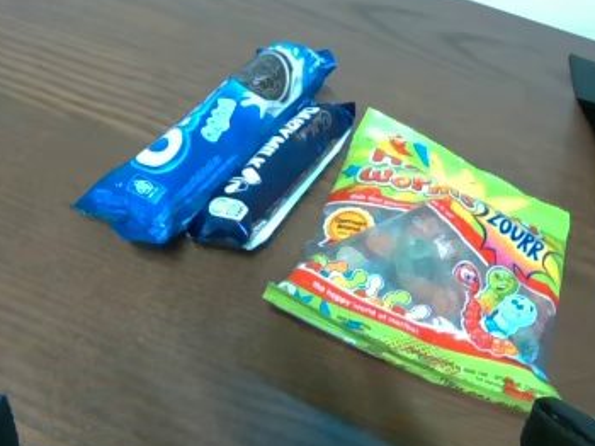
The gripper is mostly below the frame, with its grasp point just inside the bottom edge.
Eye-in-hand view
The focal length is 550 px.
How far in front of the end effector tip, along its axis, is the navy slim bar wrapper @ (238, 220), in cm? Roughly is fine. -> 17 centimeters along the approach axis.
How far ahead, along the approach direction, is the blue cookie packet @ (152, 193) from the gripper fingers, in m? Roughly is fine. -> The blue cookie packet @ (152, 193) is 0.16 meters ahead.
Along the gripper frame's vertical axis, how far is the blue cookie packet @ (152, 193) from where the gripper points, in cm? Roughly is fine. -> The up/down offset of the blue cookie packet @ (152, 193) from the tool axis, in the gripper's own frame, is 2 centimeters down.
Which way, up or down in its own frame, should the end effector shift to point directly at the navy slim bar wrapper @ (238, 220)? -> In gripper coordinates, the vertical direction toward the navy slim bar wrapper @ (238, 220) is down.
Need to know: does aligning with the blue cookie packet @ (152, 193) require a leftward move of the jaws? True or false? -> True
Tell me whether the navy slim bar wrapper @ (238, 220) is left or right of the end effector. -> Should be left.
